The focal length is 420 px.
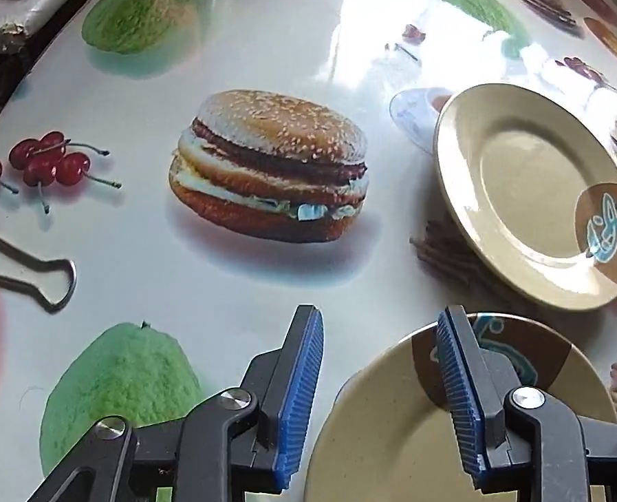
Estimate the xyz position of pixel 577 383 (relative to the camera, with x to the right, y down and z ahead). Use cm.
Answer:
(11.1, 6.0, 14.7)

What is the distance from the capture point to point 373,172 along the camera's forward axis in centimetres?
20.7

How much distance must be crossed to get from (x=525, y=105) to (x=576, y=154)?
0.048m

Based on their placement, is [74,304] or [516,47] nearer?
[74,304]

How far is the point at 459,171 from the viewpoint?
7.78 inches

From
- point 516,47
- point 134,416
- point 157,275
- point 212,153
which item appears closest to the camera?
point 134,416

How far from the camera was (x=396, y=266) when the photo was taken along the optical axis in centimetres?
18.9

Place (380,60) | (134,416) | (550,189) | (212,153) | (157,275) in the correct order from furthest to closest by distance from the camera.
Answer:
(380,60) → (550,189) → (212,153) → (157,275) → (134,416)

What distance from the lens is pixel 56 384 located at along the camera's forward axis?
14.2 cm

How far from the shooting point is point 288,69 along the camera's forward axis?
8.80 inches

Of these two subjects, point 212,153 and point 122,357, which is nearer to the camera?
point 122,357

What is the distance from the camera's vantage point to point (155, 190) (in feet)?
0.596

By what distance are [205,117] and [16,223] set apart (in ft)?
0.355

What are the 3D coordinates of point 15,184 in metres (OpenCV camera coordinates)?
(-0.144, -0.027, 0.168)

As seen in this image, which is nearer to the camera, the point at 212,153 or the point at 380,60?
the point at 212,153

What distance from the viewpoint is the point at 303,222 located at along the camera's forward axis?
18.9 cm

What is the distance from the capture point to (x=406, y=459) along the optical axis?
15.0 centimetres

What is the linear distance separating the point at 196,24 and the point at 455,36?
0.612 feet

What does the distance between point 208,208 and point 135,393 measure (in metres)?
0.085

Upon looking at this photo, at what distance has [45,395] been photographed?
139 mm

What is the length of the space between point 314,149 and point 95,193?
0.356 ft

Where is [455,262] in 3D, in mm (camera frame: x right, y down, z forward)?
(70, 6, 195)

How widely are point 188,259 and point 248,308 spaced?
0.032 m
